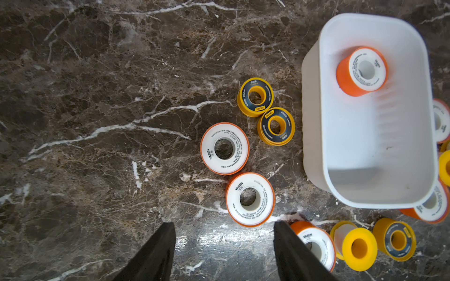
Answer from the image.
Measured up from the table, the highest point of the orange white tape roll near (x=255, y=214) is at 0.9 in.
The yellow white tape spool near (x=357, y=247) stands 1.0 in high.
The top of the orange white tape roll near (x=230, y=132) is 0.9 in above the table.
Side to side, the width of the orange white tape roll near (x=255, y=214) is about 2.8 in.
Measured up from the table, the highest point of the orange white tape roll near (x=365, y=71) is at 1.2 in.
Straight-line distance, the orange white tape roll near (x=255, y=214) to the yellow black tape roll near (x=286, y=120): 5.5 in.
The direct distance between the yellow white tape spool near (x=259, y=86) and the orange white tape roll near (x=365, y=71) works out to 7.2 in.
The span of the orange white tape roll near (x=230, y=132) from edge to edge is 2.8 in.
